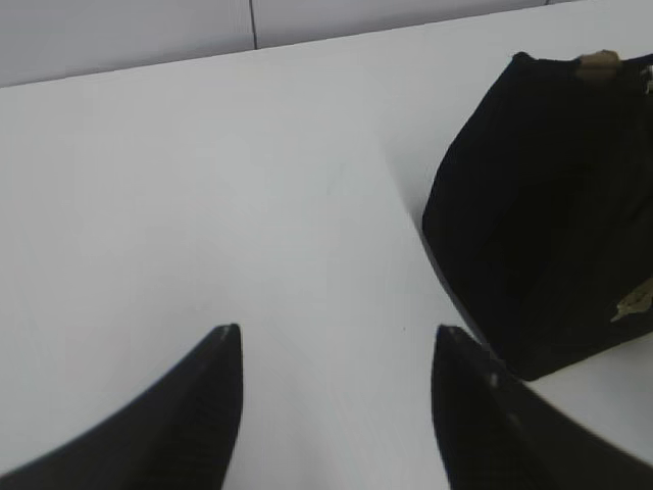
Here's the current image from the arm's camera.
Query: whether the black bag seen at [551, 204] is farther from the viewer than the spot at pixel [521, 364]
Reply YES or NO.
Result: NO
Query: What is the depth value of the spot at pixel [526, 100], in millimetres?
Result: 243 mm
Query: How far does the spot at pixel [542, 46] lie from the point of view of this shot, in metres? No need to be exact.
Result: 0.56 m
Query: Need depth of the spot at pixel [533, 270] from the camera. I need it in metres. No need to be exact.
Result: 0.28 m
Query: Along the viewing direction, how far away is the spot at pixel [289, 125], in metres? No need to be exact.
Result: 0.48 m
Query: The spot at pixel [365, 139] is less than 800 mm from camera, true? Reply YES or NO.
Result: YES
